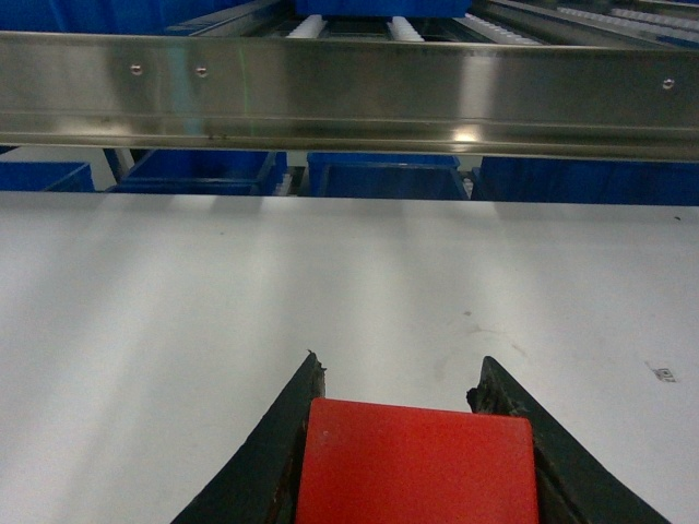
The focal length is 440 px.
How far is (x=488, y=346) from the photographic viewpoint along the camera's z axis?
0.365 m

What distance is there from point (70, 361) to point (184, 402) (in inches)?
4.20

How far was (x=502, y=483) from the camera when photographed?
0.233 ft

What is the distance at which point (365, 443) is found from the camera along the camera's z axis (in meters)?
0.068

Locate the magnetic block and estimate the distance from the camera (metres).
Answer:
(417,460), 0.065 metres

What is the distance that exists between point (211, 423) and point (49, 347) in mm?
162

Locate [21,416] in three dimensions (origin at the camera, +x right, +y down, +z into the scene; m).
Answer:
(-0.243, 0.105, 0.312)

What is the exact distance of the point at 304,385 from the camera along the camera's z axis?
8.0 centimetres

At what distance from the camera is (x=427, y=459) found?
65 millimetres

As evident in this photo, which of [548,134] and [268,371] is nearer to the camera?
[268,371]

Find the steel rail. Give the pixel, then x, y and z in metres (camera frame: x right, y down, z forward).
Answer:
[350,92], at (-0.008, -0.161, 0.393)

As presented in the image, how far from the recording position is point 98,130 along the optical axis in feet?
1.393

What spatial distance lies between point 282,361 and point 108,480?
138 millimetres

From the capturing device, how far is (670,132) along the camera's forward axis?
0.424 meters

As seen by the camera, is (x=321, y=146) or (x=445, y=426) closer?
(x=445, y=426)

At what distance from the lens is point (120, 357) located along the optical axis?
1.149ft

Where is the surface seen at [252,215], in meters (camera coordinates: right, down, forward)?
(-0.119, -0.062, 0.493)

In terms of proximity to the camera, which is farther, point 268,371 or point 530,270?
point 530,270

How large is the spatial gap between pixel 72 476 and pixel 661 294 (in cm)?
50.8
